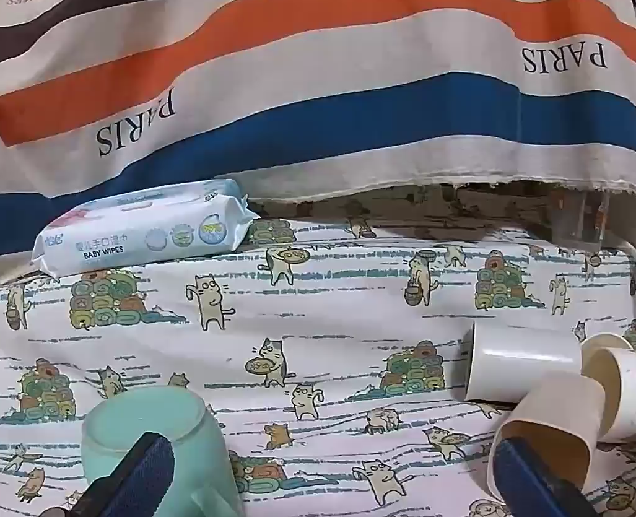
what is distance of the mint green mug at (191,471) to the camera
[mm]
153 mm.

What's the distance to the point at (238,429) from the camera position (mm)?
310 mm.

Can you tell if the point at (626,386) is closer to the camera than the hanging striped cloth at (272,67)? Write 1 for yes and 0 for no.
1

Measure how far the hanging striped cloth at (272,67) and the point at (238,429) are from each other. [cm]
35.5 cm.

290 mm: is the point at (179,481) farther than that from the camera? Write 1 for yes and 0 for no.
0

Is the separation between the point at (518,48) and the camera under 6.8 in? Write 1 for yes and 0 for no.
0

